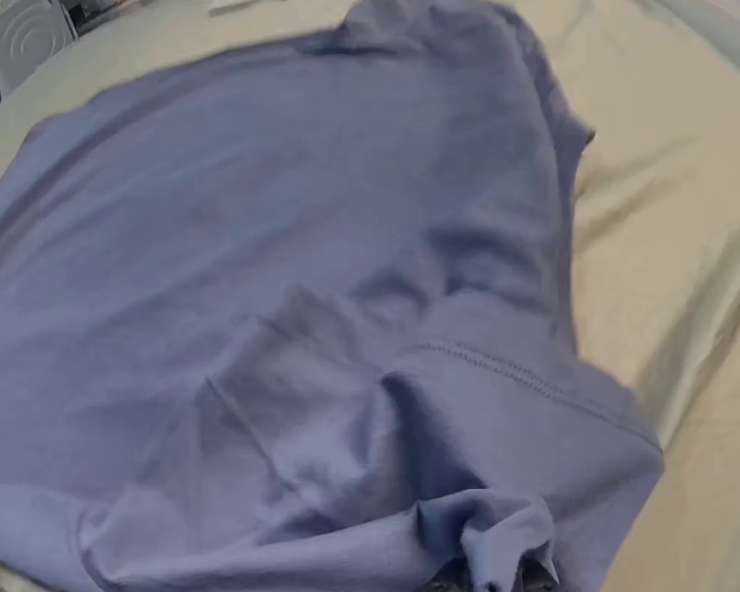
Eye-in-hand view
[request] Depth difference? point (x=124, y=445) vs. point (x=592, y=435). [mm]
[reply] 50 mm.
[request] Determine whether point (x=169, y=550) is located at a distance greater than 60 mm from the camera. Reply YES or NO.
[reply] YES.
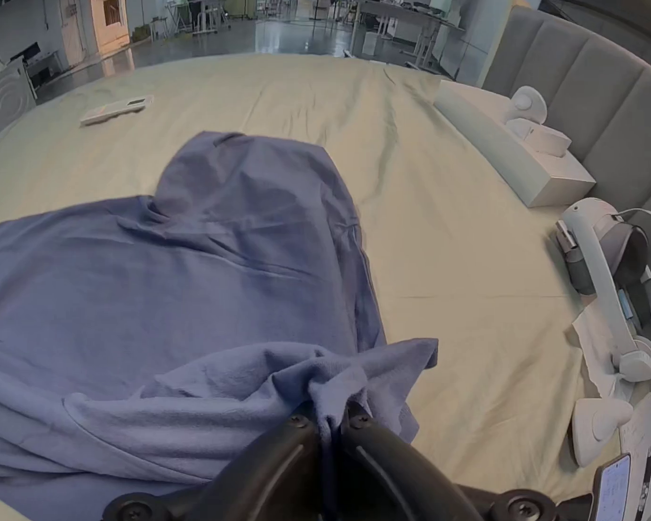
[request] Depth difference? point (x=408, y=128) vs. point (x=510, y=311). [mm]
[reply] 162 mm.
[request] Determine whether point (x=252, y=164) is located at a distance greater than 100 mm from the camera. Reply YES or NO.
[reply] YES.
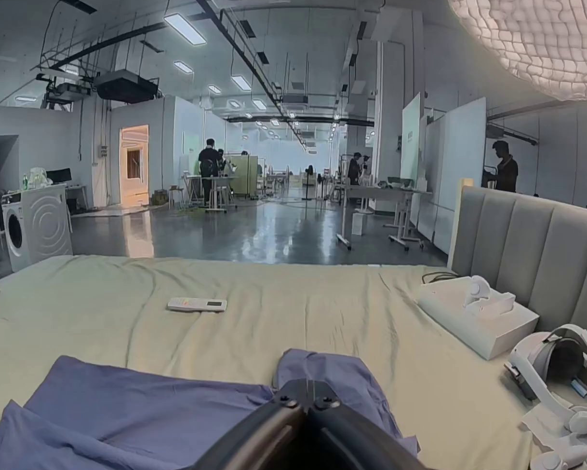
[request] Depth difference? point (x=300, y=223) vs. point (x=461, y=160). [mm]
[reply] 1996 mm.
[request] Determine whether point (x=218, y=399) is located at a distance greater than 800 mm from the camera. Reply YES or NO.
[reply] NO.
